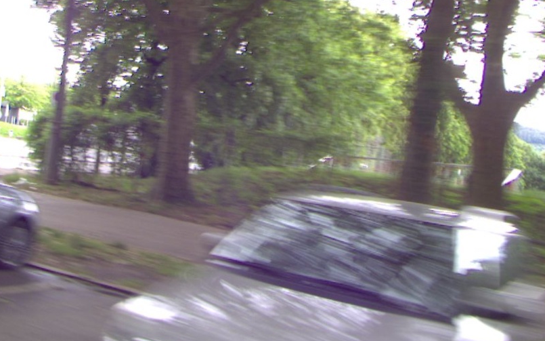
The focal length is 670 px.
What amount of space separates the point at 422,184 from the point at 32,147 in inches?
618

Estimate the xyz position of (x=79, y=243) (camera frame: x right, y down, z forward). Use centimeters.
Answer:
(-283, 104, 952)

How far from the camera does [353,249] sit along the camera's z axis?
4.89m

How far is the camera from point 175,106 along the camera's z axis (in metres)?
16.1

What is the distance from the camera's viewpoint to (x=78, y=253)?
30.1 ft

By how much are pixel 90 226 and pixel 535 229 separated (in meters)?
10.7

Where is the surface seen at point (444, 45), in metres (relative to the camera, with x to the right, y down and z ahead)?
(1.63, -1.17, 6.86)

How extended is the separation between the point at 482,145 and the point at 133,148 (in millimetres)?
8931

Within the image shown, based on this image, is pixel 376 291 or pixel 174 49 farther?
pixel 174 49

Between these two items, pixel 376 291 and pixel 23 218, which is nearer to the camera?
pixel 376 291

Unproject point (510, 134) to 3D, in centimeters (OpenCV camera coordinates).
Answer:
(442, -68, 1373)

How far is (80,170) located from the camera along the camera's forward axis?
18.5 meters

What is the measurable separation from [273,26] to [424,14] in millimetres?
16893

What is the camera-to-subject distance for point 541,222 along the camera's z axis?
17.5 metres

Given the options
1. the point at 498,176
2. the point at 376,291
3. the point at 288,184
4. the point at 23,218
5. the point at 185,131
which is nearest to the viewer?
the point at 376,291

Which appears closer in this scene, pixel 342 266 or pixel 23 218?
pixel 342 266

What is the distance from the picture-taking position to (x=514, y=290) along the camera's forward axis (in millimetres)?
4412

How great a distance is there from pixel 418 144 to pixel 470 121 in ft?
24.4

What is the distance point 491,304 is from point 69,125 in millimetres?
16594

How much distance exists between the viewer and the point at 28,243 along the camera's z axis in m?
7.86

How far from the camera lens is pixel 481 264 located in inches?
147

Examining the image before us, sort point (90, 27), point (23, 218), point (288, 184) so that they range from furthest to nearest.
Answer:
point (90, 27)
point (288, 184)
point (23, 218)

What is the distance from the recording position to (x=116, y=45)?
2193 cm
